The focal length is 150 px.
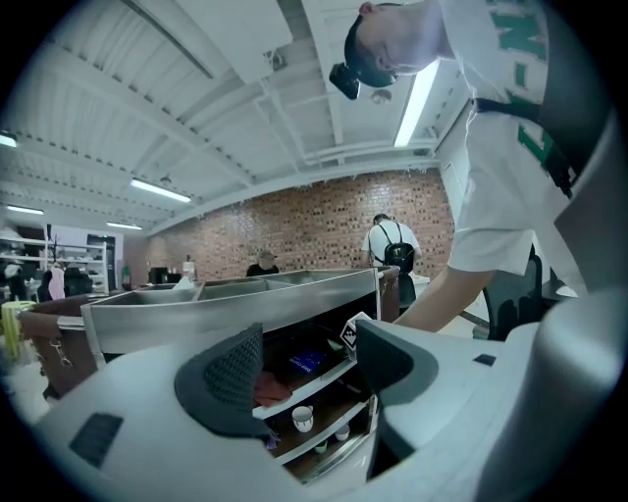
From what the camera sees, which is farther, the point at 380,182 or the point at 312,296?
the point at 380,182

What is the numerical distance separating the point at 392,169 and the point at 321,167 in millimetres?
1249

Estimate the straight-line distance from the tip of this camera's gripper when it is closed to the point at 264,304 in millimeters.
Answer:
205

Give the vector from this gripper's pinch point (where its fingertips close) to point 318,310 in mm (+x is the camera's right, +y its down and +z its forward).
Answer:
(6, 99, 244)

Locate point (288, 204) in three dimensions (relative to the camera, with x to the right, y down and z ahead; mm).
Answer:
(-431, -818, 2594)

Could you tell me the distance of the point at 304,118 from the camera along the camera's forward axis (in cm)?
156.4

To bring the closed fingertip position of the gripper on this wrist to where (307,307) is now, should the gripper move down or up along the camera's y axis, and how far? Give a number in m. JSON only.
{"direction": "down", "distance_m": 0.083}

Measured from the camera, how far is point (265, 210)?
2.699m

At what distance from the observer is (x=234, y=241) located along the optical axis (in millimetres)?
2840

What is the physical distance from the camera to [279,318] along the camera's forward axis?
11.47 inches

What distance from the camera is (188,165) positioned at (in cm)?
194.3

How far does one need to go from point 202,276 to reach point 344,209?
350.6 cm

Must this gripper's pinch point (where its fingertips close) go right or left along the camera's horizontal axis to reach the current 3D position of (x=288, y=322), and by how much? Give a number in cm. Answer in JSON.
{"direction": "left", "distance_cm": 6.0}

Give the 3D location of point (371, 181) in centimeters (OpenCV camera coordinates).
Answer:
(99.7, -115.6, 229.9)

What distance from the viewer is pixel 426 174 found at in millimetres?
2093

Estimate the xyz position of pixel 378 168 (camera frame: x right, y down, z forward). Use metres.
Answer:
(1.114, -1.391, 2.220)

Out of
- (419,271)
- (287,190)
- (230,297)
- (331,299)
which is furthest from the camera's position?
(287,190)

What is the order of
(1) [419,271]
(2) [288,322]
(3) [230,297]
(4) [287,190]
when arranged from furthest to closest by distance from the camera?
(4) [287,190], (1) [419,271], (2) [288,322], (3) [230,297]

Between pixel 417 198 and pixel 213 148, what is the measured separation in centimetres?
336.7

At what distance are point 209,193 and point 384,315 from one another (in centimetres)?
415.4

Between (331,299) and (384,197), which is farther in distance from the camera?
(384,197)

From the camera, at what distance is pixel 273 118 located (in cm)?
147.4

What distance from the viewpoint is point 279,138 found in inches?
61.09

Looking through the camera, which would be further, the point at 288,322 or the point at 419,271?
the point at 419,271

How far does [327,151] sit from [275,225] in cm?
151.8

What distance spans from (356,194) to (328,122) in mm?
1193

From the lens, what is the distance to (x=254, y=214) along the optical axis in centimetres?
275.2
